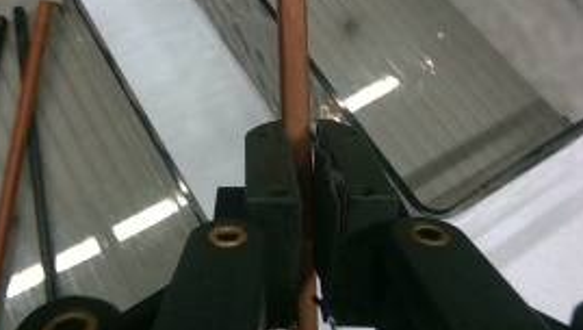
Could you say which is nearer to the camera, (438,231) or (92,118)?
(438,231)

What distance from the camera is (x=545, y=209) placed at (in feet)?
0.870

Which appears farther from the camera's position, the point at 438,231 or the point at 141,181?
the point at 141,181

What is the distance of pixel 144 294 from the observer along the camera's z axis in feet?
0.730

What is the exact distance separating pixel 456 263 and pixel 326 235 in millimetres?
26

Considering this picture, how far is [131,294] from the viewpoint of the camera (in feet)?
0.727

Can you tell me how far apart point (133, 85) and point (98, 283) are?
0.114 meters

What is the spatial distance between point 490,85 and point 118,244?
0.234m

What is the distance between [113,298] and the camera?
220 mm

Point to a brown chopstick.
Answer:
[293, 48]

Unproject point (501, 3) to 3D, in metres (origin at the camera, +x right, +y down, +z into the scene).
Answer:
(0.126, -0.097, 0.288)

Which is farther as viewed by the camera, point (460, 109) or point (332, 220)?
point (460, 109)

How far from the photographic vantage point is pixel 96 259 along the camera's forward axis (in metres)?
0.226

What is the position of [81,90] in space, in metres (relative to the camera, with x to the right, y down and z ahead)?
(-0.122, -0.043, 0.262)

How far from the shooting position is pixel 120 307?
0.718 feet

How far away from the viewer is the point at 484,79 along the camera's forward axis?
295 millimetres

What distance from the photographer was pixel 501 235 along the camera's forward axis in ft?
0.840

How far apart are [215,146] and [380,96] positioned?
0.102 m
